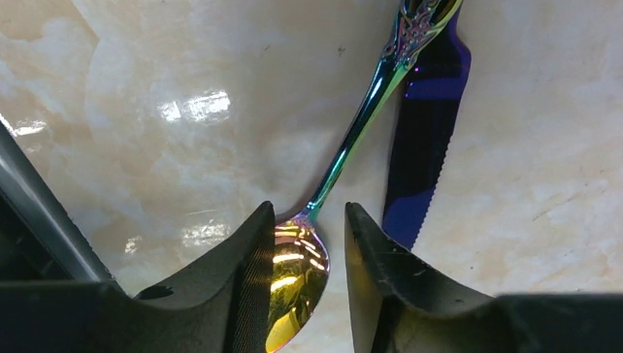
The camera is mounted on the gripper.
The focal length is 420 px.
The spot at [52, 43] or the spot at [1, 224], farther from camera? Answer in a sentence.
The spot at [1, 224] is further away.
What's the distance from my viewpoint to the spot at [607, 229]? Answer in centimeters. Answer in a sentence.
I'd estimate 18.1 centimeters.
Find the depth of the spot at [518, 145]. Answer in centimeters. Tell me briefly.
14.9 centimeters from the camera.
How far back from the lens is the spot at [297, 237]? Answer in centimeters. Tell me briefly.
About 16.9 centimeters from the camera.
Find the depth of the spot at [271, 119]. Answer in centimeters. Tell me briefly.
Roughly 13.7 centimeters.
